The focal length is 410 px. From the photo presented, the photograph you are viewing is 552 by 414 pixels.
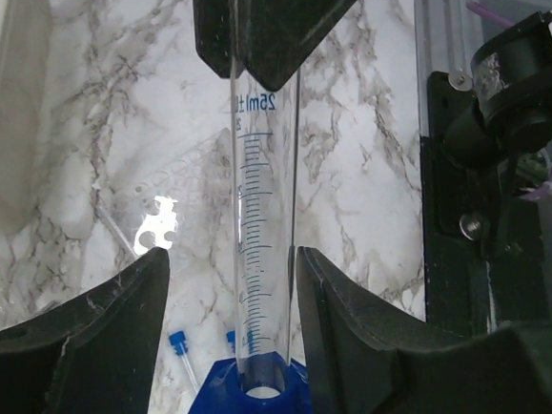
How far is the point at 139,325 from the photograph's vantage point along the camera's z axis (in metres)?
0.100

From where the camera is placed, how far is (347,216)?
40.0cm

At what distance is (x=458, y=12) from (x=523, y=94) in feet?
0.937

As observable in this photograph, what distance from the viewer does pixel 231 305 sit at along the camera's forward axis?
346mm

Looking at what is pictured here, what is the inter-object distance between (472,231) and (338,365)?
379 mm

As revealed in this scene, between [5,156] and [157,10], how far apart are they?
0.854 feet

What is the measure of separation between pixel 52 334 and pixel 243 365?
0.088 metres

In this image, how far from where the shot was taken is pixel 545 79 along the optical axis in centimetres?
30.8

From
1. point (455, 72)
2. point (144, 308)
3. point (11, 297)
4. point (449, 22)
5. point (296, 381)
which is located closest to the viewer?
point (144, 308)

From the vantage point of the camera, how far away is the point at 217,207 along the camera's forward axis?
1.235 feet

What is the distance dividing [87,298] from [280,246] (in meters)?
0.056

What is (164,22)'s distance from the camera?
446 millimetres

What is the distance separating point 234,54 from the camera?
0.329 ft

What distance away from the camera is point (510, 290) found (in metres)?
0.401

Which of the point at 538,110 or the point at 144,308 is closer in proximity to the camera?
the point at 144,308

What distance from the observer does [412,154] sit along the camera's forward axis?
17.45 inches

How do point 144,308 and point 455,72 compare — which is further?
point 455,72

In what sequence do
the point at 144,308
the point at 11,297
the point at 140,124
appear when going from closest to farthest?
1. the point at 144,308
2. the point at 11,297
3. the point at 140,124

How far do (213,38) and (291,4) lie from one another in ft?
0.081

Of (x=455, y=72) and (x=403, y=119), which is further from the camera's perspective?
(x=455, y=72)

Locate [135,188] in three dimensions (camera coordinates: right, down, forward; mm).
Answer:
(-127, -17, 367)

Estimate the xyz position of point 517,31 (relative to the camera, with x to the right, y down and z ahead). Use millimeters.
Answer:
(187, -136, 328)

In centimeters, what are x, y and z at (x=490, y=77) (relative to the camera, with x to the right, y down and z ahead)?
(17.4, -10.5, 34.3)
